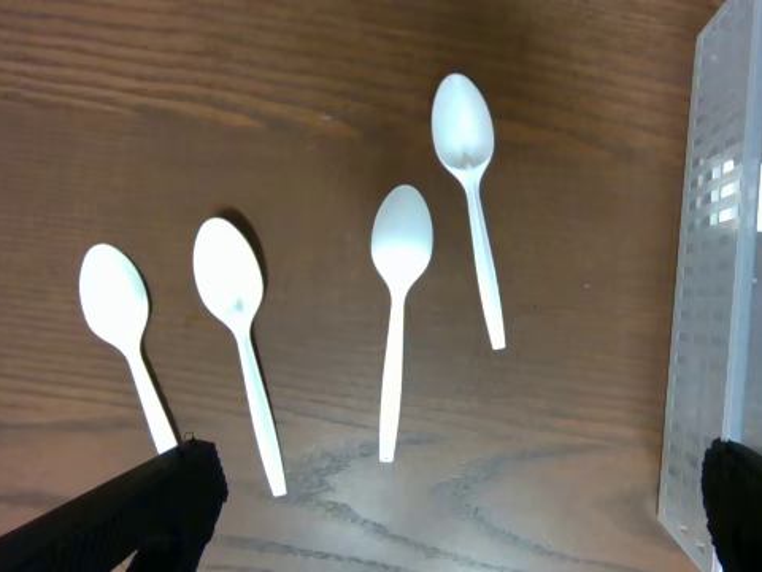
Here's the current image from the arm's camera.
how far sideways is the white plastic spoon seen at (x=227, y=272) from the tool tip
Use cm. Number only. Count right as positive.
-13.5
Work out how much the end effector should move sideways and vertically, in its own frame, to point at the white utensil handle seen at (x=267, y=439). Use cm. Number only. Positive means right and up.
-11.3, -14.6
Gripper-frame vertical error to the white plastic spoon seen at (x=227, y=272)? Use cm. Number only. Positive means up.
-5.4
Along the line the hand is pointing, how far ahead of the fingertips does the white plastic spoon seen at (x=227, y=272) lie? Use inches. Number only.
8.2
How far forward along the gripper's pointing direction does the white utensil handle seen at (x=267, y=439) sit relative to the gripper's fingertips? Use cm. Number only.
16.6
